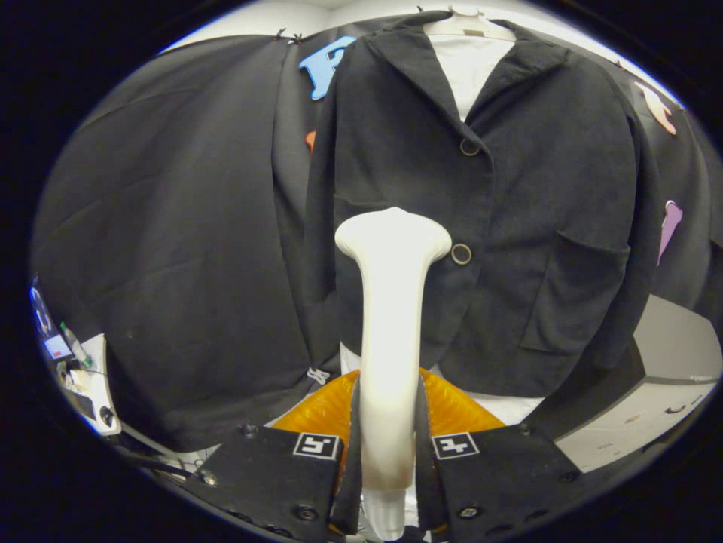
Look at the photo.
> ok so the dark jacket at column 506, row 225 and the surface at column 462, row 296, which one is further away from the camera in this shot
I think the surface at column 462, row 296.
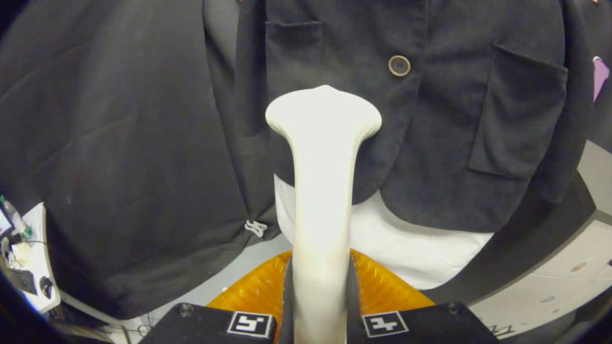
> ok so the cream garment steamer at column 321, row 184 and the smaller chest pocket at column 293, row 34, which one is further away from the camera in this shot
I think the smaller chest pocket.
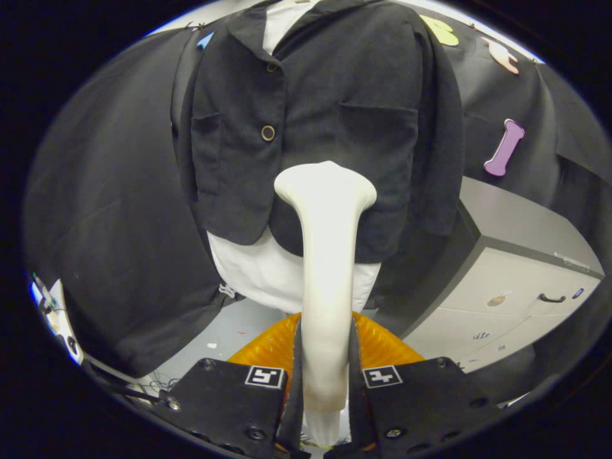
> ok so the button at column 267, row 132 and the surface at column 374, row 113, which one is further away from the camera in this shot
I think the button at column 267, row 132.
